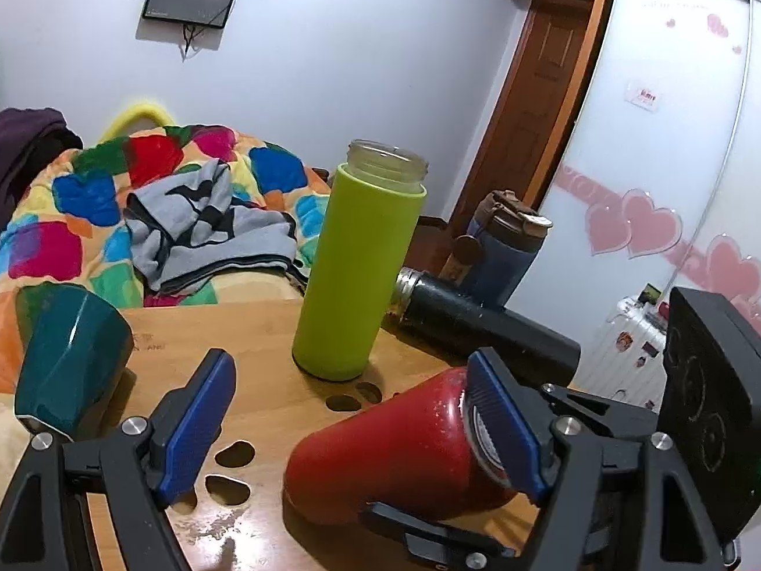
**Question:** If I nudge the tall green bottle @ <376, 197> closer to the blue tumbler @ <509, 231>, which way does it travel in the photo, left or right?
**Answer:** right

**Question:** Hit the blue tumbler sideways toward the nearest side edge of the frame. Which way is that, right or left?
**Answer:** right

**Question:** Would the tall green bottle @ <376, 197> need a longer hook than the red cup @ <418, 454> to pull it in to the camera?
**Answer:** yes

